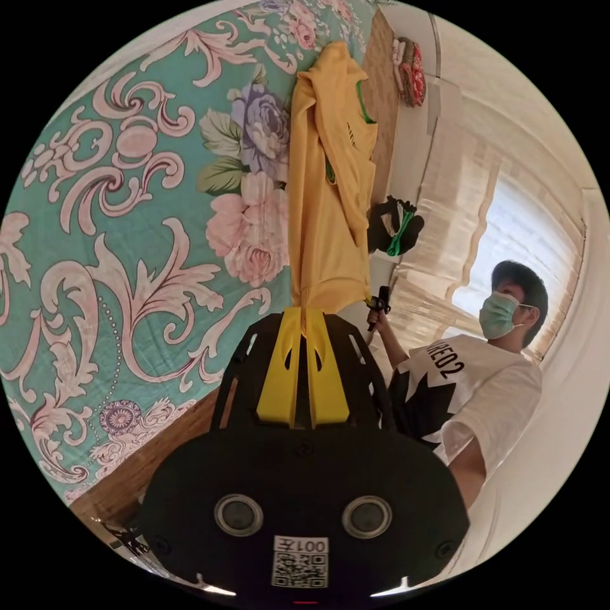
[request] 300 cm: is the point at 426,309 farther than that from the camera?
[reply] No
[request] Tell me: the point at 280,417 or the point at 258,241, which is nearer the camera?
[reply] point at 280,417
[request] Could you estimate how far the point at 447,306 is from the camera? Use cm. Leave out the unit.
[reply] 119.6
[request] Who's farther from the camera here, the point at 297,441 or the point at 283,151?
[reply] point at 283,151
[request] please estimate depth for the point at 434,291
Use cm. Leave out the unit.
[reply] 119.3
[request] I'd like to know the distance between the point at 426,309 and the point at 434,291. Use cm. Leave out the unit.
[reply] 16.2
